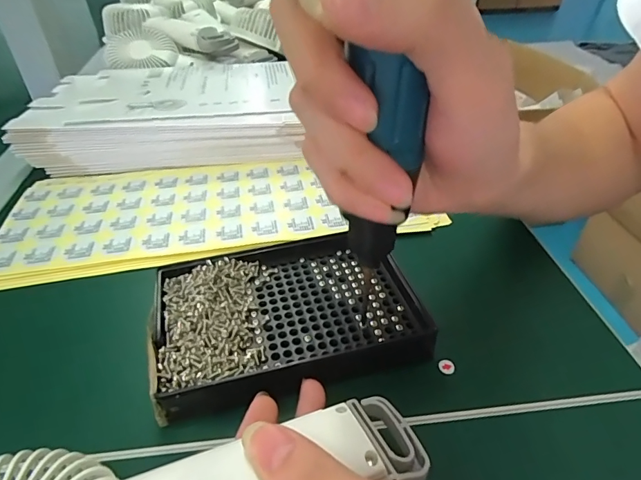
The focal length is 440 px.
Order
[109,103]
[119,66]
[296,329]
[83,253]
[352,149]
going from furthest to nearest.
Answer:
[119,66] → [109,103] → [83,253] → [296,329] → [352,149]

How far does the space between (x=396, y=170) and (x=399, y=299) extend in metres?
0.111

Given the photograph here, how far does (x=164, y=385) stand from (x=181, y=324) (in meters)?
0.033

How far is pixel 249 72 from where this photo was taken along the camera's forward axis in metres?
0.463

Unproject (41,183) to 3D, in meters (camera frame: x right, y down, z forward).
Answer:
(-0.236, -0.048, 0.365)

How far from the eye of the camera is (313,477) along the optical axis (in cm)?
13.0

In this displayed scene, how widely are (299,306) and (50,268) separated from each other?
173 millimetres

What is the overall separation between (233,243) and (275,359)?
4.37 inches

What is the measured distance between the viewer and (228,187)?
0.361 m

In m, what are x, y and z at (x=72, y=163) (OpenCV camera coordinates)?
(-0.218, -0.067, 0.380)

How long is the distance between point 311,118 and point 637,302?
51.75 inches

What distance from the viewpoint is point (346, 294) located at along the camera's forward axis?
9.97 inches

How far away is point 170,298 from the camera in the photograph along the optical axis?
242 millimetres

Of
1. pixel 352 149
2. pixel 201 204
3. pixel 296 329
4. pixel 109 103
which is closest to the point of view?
pixel 352 149

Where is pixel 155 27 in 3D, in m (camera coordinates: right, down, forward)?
(-0.198, -0.254, 0.520)

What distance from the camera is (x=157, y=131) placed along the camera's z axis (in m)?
0.371

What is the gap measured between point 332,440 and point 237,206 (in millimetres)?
214

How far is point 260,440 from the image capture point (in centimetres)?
14.8

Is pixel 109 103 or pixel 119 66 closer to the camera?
pixel 109 103

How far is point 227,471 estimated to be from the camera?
14.9cm

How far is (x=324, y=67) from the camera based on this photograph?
141mm

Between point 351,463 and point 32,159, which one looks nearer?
point 351,463

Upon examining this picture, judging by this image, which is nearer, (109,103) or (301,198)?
(301,198)
